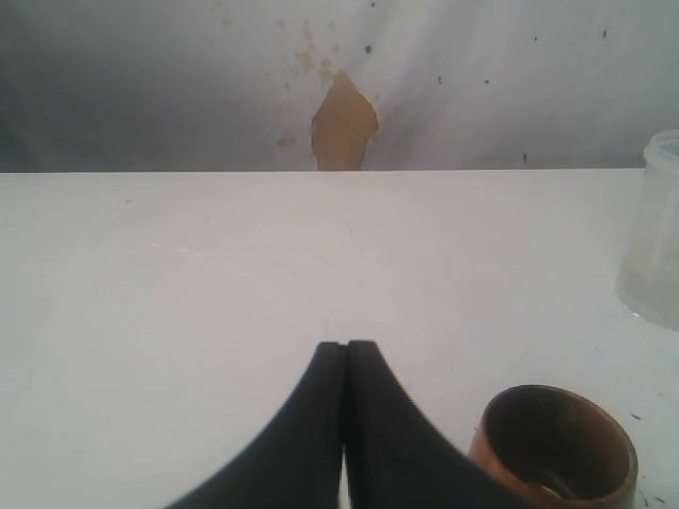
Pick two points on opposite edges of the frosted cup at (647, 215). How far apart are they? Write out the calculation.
Real size ≈ 14.4 cm
Opposite edges: (647, 146), (647, 319)
Size in the image = 319 - 146 = 173 px
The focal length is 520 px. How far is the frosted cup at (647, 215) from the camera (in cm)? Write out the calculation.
Distance from the camera = focal length × real size / size in the image = 520 × 14.4 / 173 = 43.3 cm
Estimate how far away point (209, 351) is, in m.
0.412
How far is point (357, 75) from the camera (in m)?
0.838
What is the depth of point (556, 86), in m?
0.800
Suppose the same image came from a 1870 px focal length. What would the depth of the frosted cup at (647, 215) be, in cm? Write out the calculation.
Distance from the camera = focal length × real size / size in the image = 1870 × 14.4 / 173 = 155.7 cm
